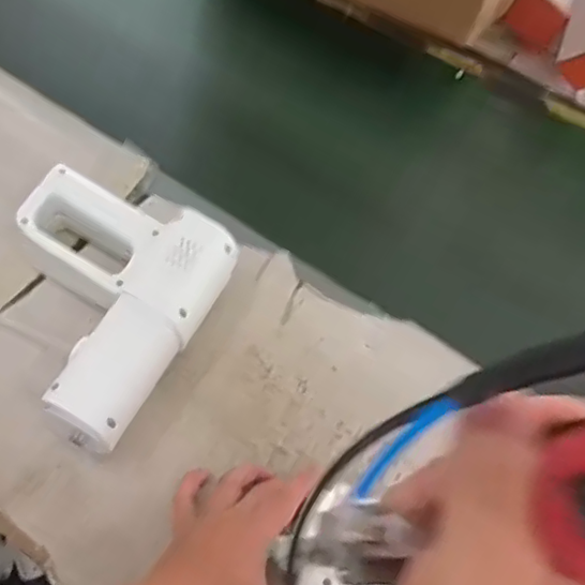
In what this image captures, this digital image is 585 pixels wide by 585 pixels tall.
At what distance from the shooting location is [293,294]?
0.586 metres

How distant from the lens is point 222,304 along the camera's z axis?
22.27 inches

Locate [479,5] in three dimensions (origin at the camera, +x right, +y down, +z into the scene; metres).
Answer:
(0.195, -0.311, 0.770)

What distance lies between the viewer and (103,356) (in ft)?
1.534

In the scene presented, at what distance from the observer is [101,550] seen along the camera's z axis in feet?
1.469

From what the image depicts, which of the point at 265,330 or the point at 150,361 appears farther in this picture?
the point at 265,330

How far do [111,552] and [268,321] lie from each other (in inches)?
9.20

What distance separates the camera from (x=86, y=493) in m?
0.457

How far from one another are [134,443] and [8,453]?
0.323 ft

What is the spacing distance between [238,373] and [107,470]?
0.449 feet

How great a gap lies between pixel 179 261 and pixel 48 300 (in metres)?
0.130

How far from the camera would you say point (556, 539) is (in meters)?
0.164

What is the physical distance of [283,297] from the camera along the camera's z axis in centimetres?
58.3

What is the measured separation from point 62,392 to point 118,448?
6.8cm

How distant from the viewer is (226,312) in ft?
1.843

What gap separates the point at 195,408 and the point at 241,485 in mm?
81

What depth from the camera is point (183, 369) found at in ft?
1.723

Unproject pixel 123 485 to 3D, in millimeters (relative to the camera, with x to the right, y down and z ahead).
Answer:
(-131, 150, 468)

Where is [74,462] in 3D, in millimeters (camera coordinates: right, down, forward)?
(-168, 132, 460)
